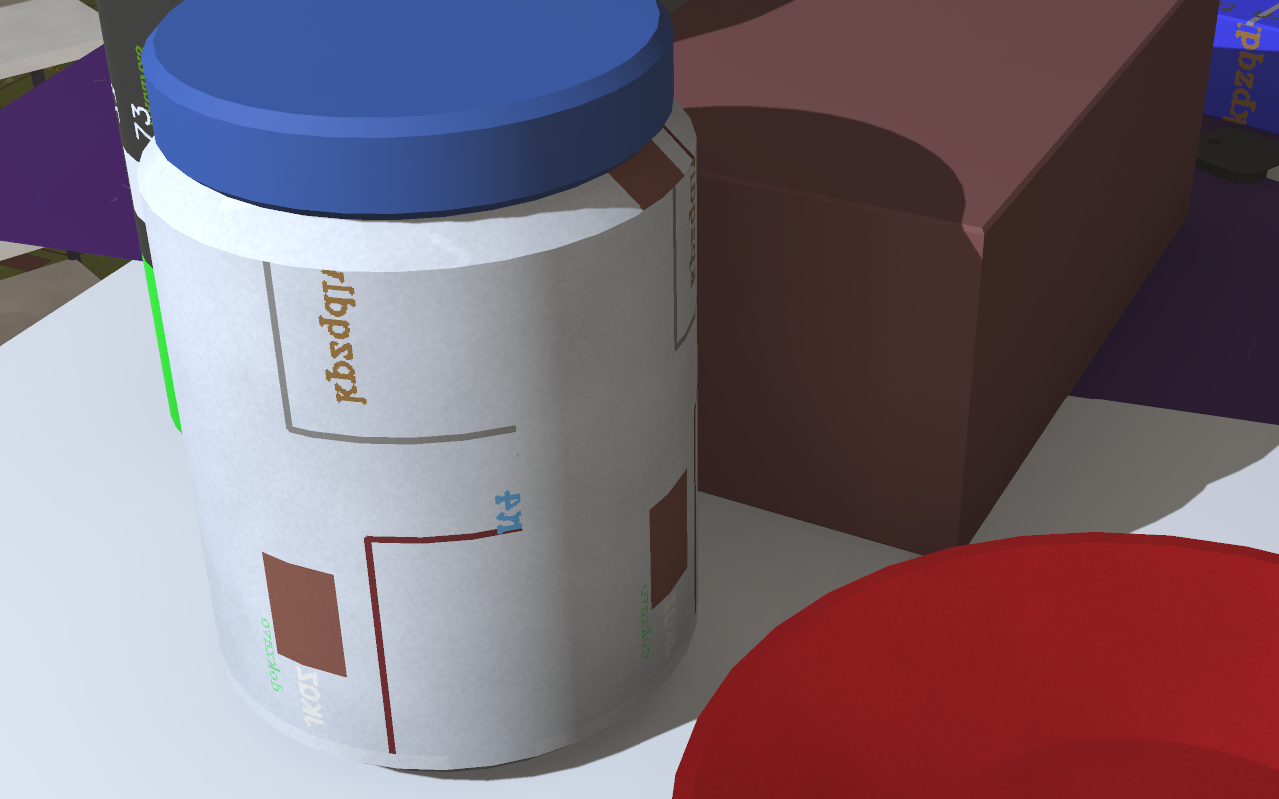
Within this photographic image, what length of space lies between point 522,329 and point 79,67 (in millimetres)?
371

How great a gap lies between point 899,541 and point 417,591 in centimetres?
11.2

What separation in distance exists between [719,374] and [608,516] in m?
0.077

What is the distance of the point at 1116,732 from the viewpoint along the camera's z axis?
0.303m

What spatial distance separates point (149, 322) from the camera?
1.438ft

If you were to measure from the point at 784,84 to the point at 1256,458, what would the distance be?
0.123 m

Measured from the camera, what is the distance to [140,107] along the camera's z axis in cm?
35.1

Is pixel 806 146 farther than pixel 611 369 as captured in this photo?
Yes

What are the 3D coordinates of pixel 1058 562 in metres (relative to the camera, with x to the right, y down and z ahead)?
(0.072, 0.028, 0.317)

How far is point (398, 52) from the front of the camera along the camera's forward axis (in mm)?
264

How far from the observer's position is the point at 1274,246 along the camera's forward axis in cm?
46.0

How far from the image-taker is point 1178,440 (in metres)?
0.386

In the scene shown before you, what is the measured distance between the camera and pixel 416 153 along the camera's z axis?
245 mm

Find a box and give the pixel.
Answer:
(920,237)

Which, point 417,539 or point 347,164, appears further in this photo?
point 417,539

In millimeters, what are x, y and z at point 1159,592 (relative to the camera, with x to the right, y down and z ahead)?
(88, 33, 314)

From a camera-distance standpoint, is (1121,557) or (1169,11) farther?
(1169,11)

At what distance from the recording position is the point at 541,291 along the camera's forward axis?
10.12 inches
